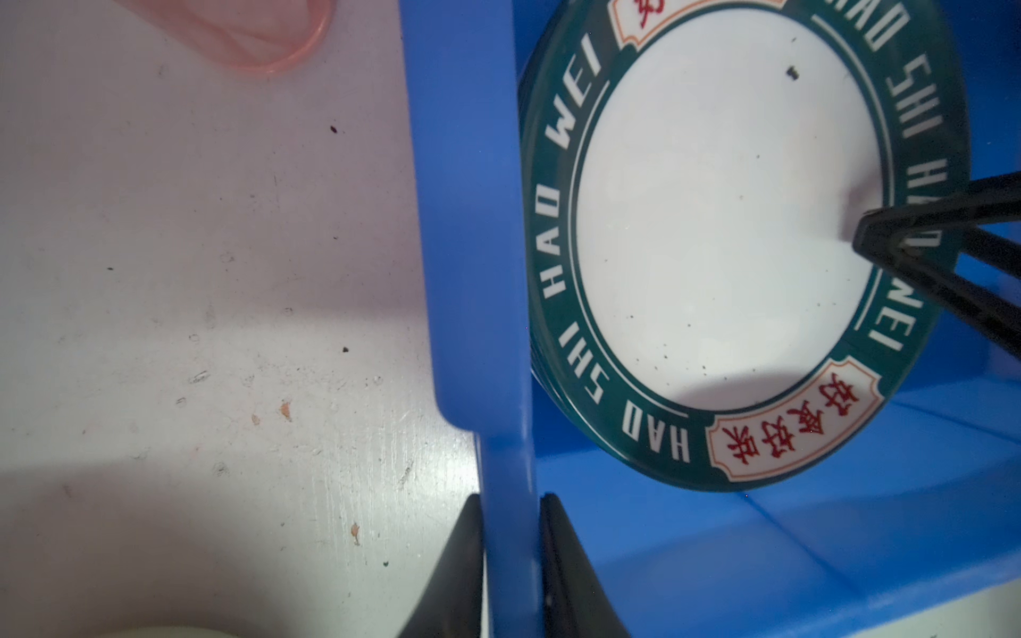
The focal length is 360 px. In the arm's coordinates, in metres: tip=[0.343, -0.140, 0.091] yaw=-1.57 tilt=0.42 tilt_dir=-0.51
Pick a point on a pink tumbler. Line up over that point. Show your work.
Pink tumbler: at (249, 33)
Going straight down, the gripper lands at: (509, 520)
Error right in the picture ≈ -0.083 m
Error up in the picture ≈ 0.144 m
Picture right, in the arm's axes = (cos(yaw), sin(yaw)) = (cos(-1.57), sin(-1.57)) = (0.001, -1.000)
Picture up, in the arm's axes = (-sin(yaw), cos(yaw)) = (1.000, 0.001)
Move = error right * picture right + error up * picture up = -0.083 * (0.001, -1.000) + 0.144 * (1.000, 0.001) = (0.144, 0.083) m
Goal = tip + move = (0.343, -0.140) + (0.144, 0.083) = (0.487, -0.057) m
Length of the move = sqrt(0.144^2 + 0.083^2) = 0.166 m
Lined up before the move (within 0.02 m)? 0.166 >= 0.02, so no
